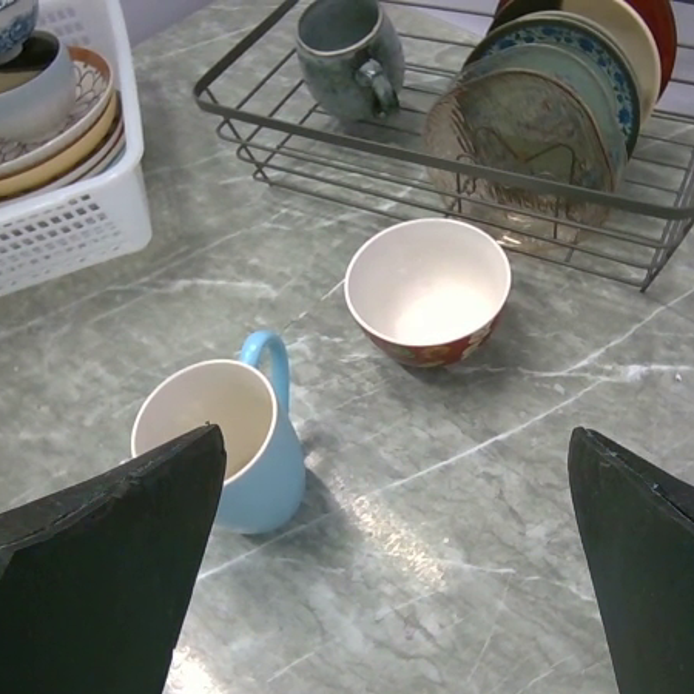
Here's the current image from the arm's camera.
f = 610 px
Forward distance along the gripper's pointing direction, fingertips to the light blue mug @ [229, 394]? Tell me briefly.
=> 14.0 centimetres.
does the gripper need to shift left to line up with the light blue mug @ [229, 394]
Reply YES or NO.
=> YES
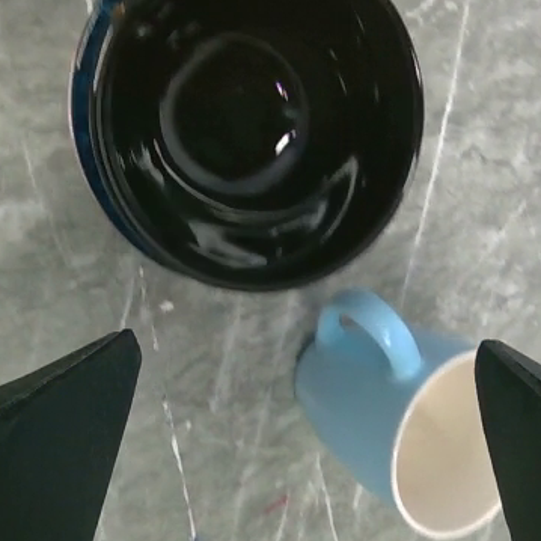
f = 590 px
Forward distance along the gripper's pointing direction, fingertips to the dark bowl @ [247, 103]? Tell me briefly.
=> 11.9 centimetres.
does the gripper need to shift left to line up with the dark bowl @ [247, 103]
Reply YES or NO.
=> YES
